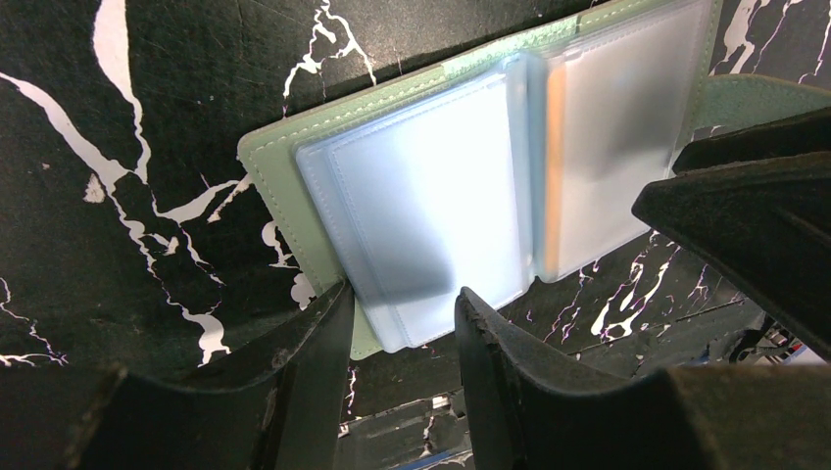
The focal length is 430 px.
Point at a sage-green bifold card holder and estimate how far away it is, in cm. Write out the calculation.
Position in the image: (460, 178)
Opposite edges: (297, 258), (709, 59)
Span in the image = sqrt((709 - 297)^2 + (258 - 59)^2) = 458 px
Actual span: about 15.3 cm
Distance = focal length * actual span / span in the image = 430 * 15.3 / 458 = 14.4 cm
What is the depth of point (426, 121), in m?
0.119
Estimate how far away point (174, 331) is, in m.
0.136
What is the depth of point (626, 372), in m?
0.300
